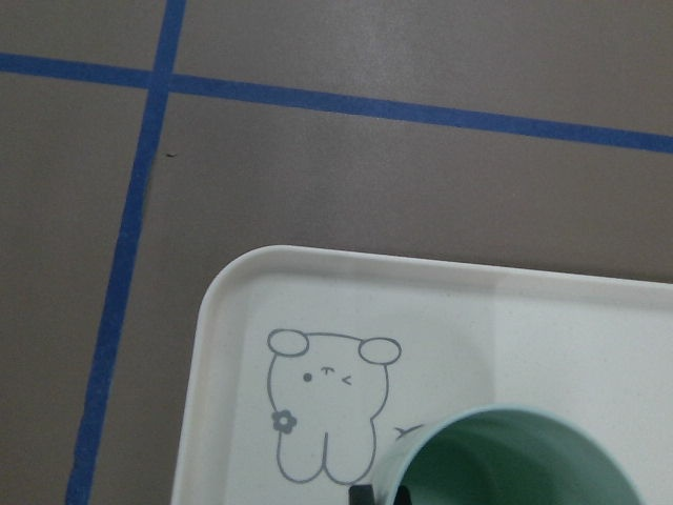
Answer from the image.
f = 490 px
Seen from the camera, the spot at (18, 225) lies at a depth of 22 cm.
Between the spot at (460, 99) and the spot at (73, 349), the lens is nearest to the spot at (73, 349).
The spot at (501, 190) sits 25 cm from the camera.
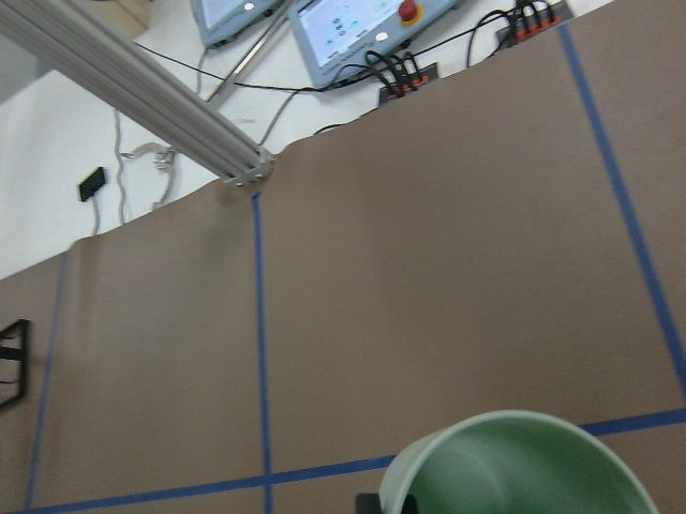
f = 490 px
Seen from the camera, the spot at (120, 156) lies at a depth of 102 cm.
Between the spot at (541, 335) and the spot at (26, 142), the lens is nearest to the spot at (541, 335).
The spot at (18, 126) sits 129 cm from the camera.
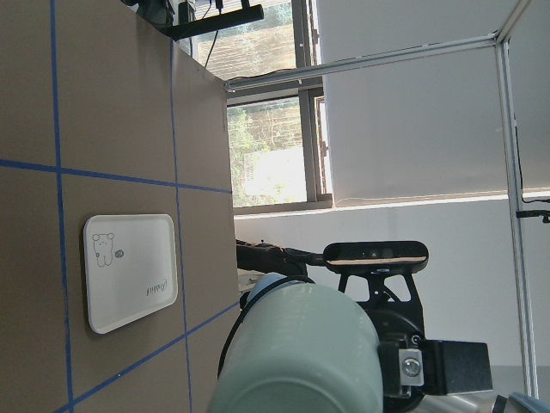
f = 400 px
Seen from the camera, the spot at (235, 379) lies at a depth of 18 cm.
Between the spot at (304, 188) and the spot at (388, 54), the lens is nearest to the spot at (388, 54).
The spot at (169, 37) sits 120 cm from the camera.
